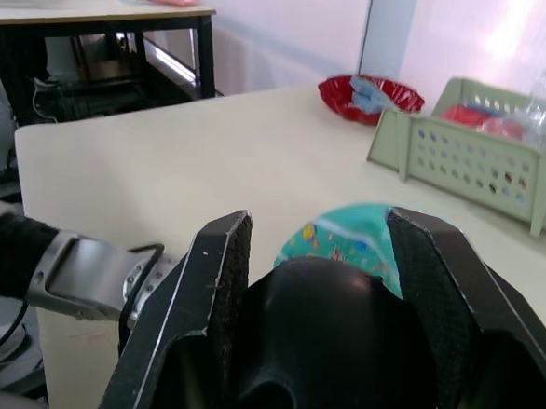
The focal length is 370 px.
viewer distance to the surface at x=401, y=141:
56 centimetres
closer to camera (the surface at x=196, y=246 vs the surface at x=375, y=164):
The surface at x=196, y=246
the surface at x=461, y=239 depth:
7 centimetres
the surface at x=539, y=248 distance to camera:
47 centimetres
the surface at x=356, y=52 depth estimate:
103 centimetres
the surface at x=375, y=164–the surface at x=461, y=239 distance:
58 centimetres
